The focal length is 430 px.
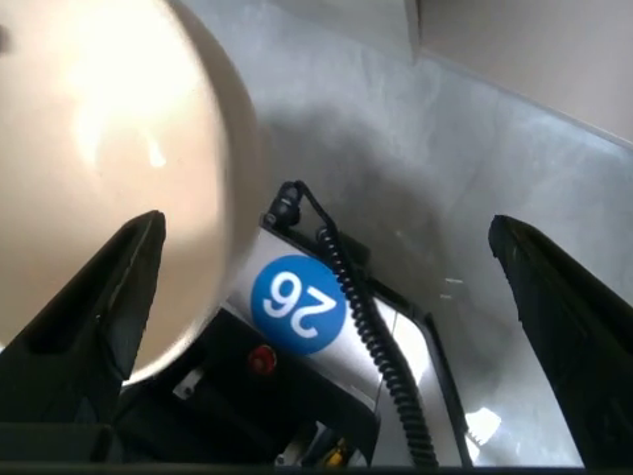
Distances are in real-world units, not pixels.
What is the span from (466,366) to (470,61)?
0.402 m

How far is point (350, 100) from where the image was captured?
61.4 centimetres

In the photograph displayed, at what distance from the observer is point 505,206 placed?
1.876 ft

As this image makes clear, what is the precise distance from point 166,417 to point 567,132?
57.5 centimetres

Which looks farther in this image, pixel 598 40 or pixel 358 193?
pixel 358 193

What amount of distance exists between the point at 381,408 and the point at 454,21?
0.408 m

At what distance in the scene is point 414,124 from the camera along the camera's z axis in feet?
1.940

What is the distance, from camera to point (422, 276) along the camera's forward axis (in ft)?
2.015

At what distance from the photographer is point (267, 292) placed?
42.7cm

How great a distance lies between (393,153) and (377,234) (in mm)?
115

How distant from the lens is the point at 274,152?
657mm

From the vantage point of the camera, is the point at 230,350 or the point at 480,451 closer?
the point at 230,350

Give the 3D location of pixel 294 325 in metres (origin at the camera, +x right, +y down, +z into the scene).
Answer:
(-0.022, 0.086, 0.421)

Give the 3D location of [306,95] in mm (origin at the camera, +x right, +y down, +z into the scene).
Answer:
(-15, -207, 628)

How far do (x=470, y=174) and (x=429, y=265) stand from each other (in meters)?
0.135

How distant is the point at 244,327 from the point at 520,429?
1.400 ft

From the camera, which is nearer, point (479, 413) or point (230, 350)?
point (230, 350)

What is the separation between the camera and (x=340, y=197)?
0.633 metres

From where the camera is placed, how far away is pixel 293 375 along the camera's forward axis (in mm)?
432

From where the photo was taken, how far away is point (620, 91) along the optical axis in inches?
17.04

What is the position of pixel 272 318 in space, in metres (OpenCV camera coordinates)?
(-0.044, 0.081, 0.428)
